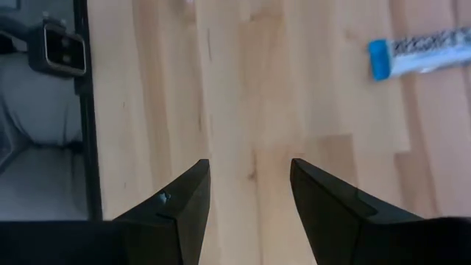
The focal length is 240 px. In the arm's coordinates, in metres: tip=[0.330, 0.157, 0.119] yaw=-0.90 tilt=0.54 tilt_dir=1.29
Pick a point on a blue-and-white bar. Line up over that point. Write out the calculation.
Blue-and-white bar: at (419, 54)
Spot straight below the gripper: (289, 160)
Gap right in the image ≈ 0.104 m
Gap up in the image ≈ 0.085 m
Image right, in the arm's axes = (cos(yaw), sin(yaw)) = (cos(-0.90), sin(-0.90)) = (0.622, -0.783)
Image up, in the arm's axes = (-sin(yaw), cos(yaw)) = (0.783, 0.622)
Move = gap right * image right + gap up * image up = 0.104 * (0.622, -0.783) + 0.085 * (0.783, 0.622) = (0.131, -0.029) m
New position = tip + move = (0.330, 0.157) + (0.131, -0.029) = (0.461, 0.128) m
Length of the move = sqrt(0.131^2 + (-0.029)^2) = 0.134 m
Lined up before moving (within 0.02 m)? 0.134 >= 0.02, so no
